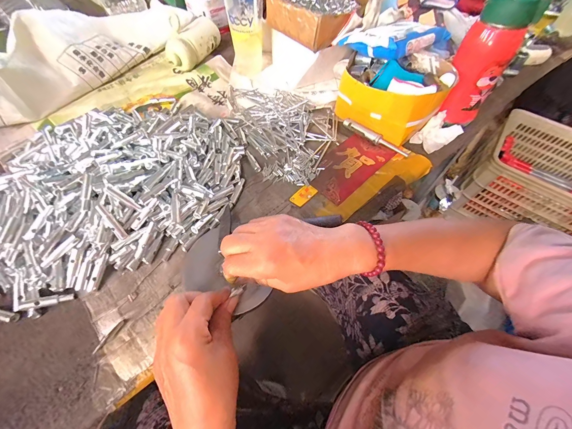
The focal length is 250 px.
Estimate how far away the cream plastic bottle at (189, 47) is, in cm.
58.6
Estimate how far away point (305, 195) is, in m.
0.404
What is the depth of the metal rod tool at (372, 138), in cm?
46.1
